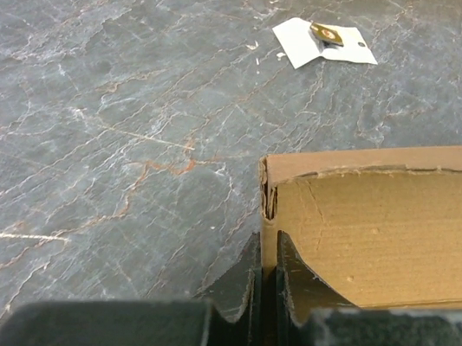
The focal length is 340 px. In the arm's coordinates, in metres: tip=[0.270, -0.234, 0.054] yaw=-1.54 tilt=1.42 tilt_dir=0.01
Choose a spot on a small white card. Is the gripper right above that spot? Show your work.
Small white card: pixel (302, 47)
Where the gripper would land: (270, 243)
Offset right in the image ≈ 0.031 m
Offset up in the image ≈ 0.195 m
Image right, in the arm's axes = (cos(yaw), sin(yaw)) = (cos(-1.54), sin(-1.54)) = (0.031, -1.000)
Image up, in the arm's axes = (-sin(yaw), cos(yaw)) = (1.000, 0.031)
Move = offset right · image right + offset up · image up = 0.031 · (0.031, -1.000) + 0.195 · (1.000, 0.031) = (0.196, -0.025) m
Target = tip + move = (0.270, -0.234) + (0.196, -0.025) = (0.466, -0.259) m
Length of the move = √(0.196² + (-0.025)²) = 0.198 m
Lined up (within 0.02 m)? 0.198 ≥ 0.02, so no
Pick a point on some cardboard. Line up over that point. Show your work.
Cardboard: pixel (440, 227)
Where the gripper would land: (270, 243)
Offset right in the image ≈ 0.084 m
Offset up in the image ≈ 0.013 m
Image right, in the arm's axes = (cos(yaw), sin(yaw)) = (cos(-1.54), sin(-1.54)) = (0.031, -1.000)
Image up, in the arm's axes = (-sin(yaw), cos(yaw)) = (1.000, 0.031)
Move = offset right · image right + offset up · image up = 0.084 · (0.031, -1.000) + 0.013 · (1.000, 0.031) = (0.016, -0.084) m
Target = tip + move = (0.270, -0.234) + (0.016, -0.084) = (0.286, -0.318) m
Length of the move = √(0.016² + (-0.084)²) = 0.086 m
Lined up to begin with (within 0.02 m)? 0.086 ≥ 0.02, so no
